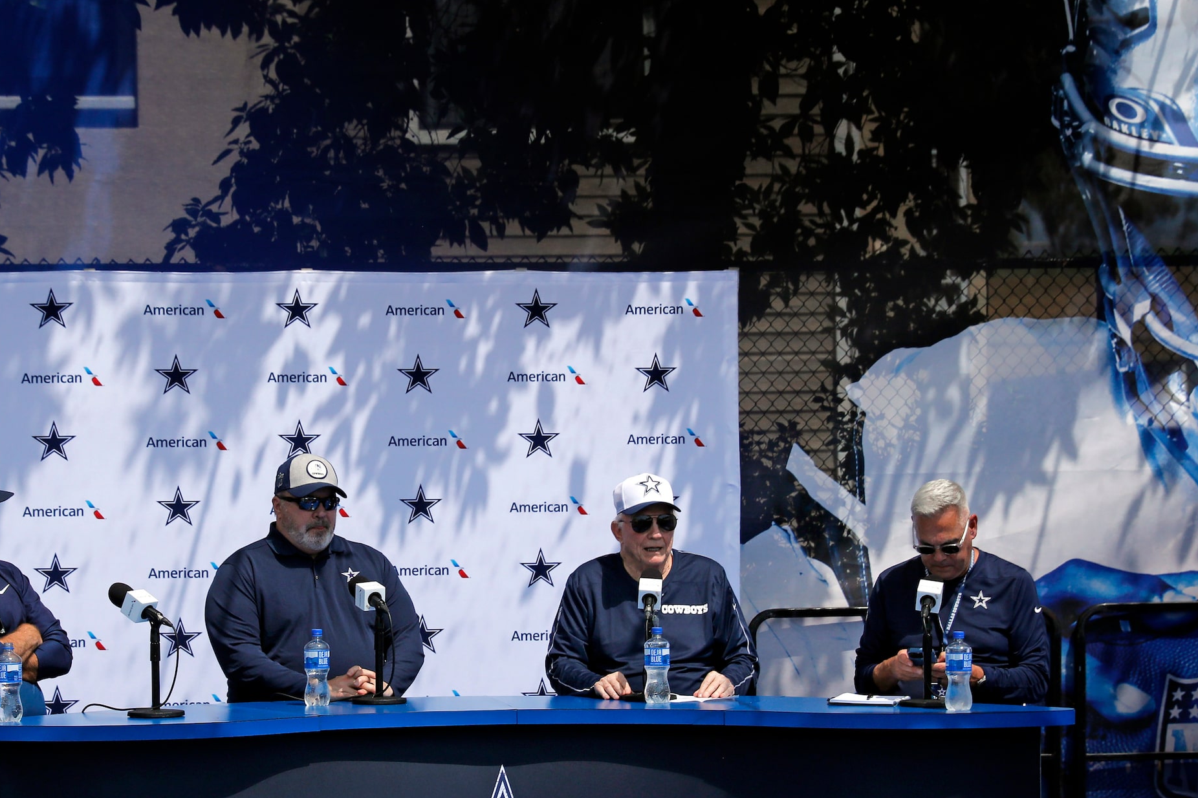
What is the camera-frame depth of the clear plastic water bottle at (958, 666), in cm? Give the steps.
Opposite edges: (958, 631), (958, 712)
Actual size parallel to the image plane ≈ 23.4 cm
Apparent size = 712 − 631 = 81 px
Focal length ≈ 1680 px
Depth = focal length × actual size ÷ apparent size = 1680 × 23.4 ÷ 81 = 485.3 cm
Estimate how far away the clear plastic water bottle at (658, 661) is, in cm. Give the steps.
Opposite edges: (658, 627), (658, 704)
Actual size parallel to the image plane ≈ 22.9 cm
Apparent size = 704 − 627 = 77 px
Depth = focal length × actual size ÷ apparent size = 1680 × 22.9 ÷ 77 = 499.6 cm
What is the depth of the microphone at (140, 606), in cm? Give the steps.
Opposite edges: (109, 586), (171, 624)
Actual size parallel to the image plane ≈ 20.5 cm
Apparent size = √((171 − 109)² + (624 − 586)²) = 73 px
Depth = focal length × actual size ÷ apparent size = 1680 × 20.5 ÷ 73 = 471.8 cm
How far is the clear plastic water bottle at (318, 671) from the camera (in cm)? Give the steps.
Opposite edges: (317, 628), (316, 714)
Actual size parallel to the image plane ≈ 25.0 cm
Apparent size = √((317 − 316)² + (714 − 628)²) = 86 px
Depth = focal length × actual size ÷ apparent size = 1680 × 25.0 ÷ 86 = 488.4 cm
